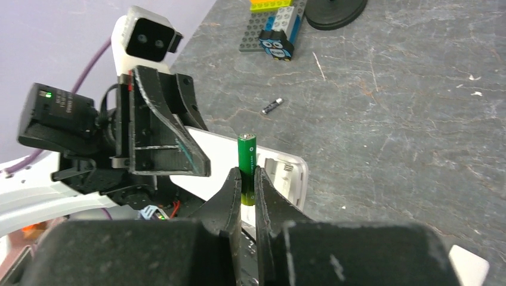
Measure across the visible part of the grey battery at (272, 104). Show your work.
Real span ≈ 4.5 cm
Edge pixels: (262, 112), (282, 98)
Span in pixels = √((282 − 262)² + (112 − 98)²) = 24 px
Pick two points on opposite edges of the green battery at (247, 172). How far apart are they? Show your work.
Real span ≈ 4.0 cm
Edge pixels: (246, 133), (249, 205)
Span in pixels = √((249 − 246)² + (205 − 133)²) = 72 px
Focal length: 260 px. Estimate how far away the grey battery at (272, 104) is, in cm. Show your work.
Distance = focal length × real span ÷ span in pixels = 260 × 4.5 ÷ 24 = 48.8 cm
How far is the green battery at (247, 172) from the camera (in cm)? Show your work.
Distance = focal length × real span ÷ span in pixels = 260 × 4.0 ÷ 72 = 14.4 cm
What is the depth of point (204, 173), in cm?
19.7
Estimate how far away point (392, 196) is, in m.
0.349
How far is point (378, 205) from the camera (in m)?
0.353
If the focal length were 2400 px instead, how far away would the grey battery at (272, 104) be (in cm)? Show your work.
Distance = focal length × real span ÷ span in pixels = 2400 × 4.5 ÷ 24 = 450.0 cm
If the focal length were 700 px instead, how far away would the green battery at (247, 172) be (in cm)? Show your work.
Distance = focal length × real span ÷ span in pixels = 700 × 4.0 ÷ 72 = 38.9 cm
